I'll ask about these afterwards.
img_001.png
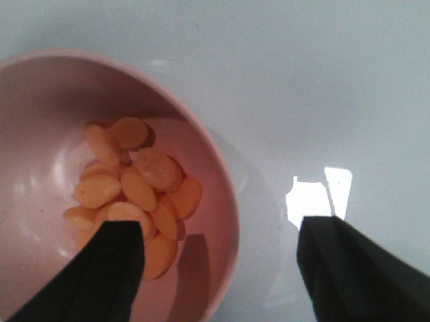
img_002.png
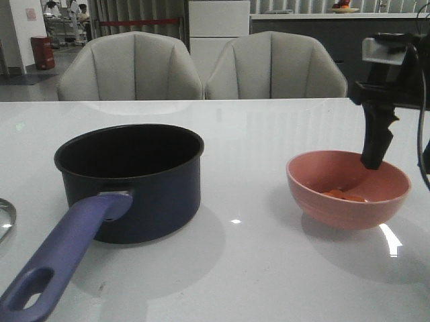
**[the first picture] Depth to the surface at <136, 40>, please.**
17.9 cm.

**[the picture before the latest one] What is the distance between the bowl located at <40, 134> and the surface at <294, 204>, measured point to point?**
14.0 cm.

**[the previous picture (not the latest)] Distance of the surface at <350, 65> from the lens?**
16.8 cm.

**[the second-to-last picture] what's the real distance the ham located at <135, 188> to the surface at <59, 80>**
6.7 cm.

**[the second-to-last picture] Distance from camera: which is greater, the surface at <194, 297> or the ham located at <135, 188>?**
The ham located at <135, 188>.

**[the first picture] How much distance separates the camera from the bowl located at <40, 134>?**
16.9 cm.

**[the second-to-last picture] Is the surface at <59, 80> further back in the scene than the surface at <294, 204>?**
No.

